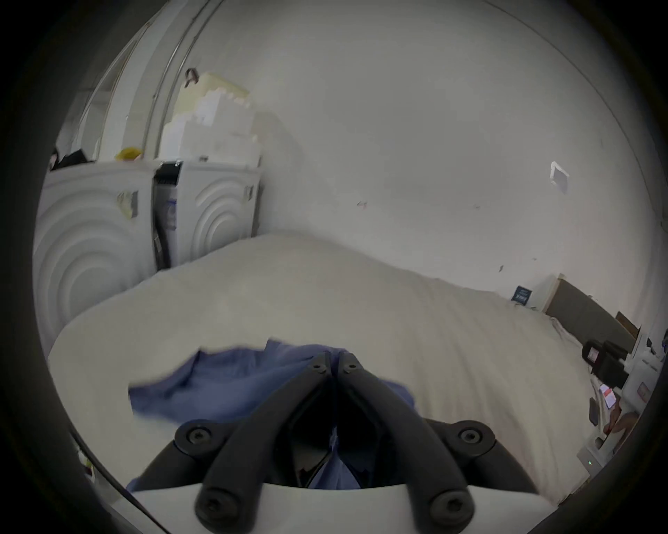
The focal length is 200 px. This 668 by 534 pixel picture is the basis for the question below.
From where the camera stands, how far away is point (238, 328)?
1.212ft

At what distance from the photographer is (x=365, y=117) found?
87.3 cm

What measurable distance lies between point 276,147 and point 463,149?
3.574 feet

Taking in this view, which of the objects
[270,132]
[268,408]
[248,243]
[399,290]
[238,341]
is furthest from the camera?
[270,132]

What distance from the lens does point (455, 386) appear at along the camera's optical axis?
334 millimetres

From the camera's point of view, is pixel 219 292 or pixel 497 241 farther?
pixel 497 241

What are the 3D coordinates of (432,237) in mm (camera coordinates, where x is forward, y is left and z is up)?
(1021, -553, 169)

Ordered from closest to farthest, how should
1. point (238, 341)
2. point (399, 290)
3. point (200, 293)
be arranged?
point (238, 341), point (200, 293), point (399, 290)

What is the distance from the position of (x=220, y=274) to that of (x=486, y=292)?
138.6 centimetres

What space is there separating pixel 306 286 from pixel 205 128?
2.433ft

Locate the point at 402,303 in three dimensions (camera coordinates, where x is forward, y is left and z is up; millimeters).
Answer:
(641, -230, -122)

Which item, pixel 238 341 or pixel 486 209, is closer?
pixel 238 341

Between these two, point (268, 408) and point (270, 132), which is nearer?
point (268, 408)

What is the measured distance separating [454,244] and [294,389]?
118.4cm

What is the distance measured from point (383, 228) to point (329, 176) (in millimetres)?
421

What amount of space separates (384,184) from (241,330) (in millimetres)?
965

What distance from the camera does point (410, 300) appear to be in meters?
0.673

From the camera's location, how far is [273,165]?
106.6cm

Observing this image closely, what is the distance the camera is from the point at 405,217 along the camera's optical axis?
1.018 metres

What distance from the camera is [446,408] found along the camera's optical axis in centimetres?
28.1

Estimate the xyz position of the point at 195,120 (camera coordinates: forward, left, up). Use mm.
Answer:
(479, 521, 554)

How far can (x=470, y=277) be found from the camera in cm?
103.8

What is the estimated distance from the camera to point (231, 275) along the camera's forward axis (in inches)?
21.26
